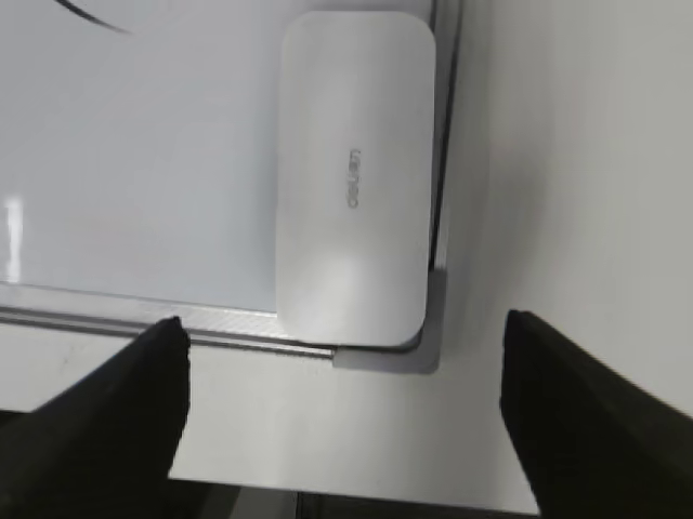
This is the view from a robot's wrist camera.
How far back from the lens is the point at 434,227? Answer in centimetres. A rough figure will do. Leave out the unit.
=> 24
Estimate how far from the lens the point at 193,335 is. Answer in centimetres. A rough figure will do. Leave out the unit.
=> 25
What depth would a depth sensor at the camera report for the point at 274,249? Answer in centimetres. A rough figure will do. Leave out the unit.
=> 24
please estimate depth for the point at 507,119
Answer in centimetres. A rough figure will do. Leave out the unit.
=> 24
